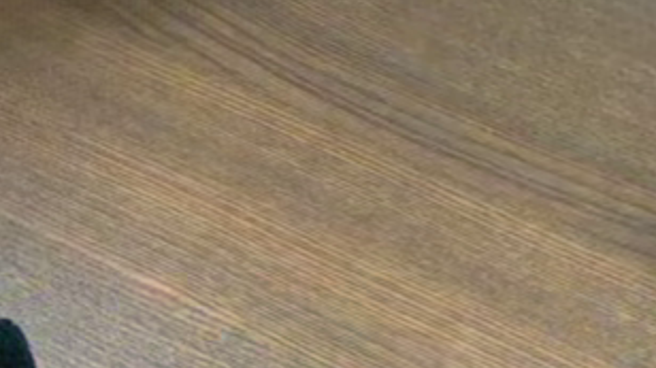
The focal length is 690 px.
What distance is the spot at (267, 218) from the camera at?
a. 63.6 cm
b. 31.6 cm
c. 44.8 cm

b.

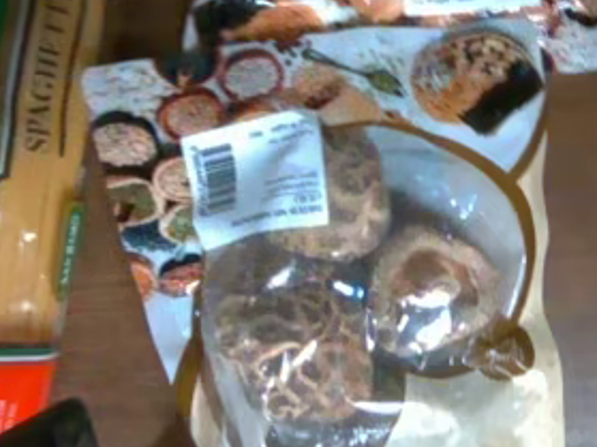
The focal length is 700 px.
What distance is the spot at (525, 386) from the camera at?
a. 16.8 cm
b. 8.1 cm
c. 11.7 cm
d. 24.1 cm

d.

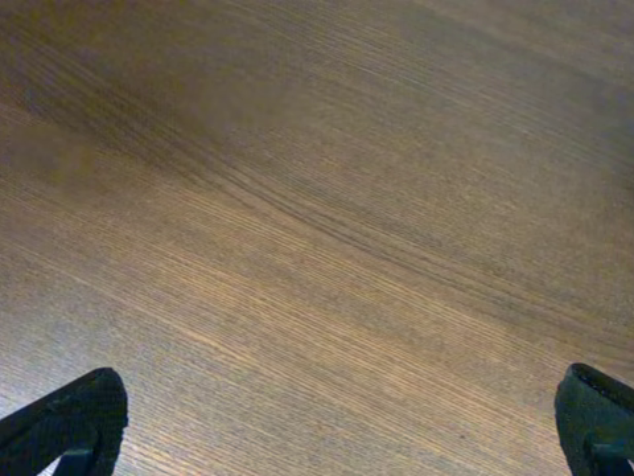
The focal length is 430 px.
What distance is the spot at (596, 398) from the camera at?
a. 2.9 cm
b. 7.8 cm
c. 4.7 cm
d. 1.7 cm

b.

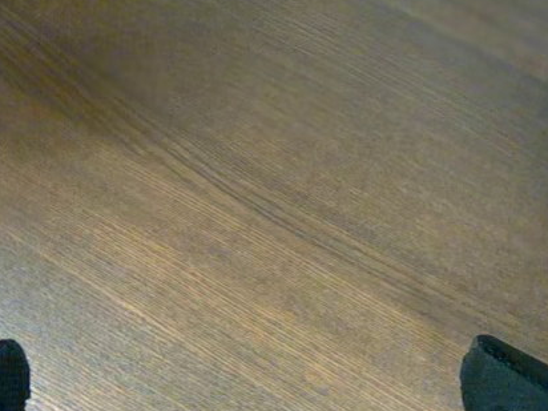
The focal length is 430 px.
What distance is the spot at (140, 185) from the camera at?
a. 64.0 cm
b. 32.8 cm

b.

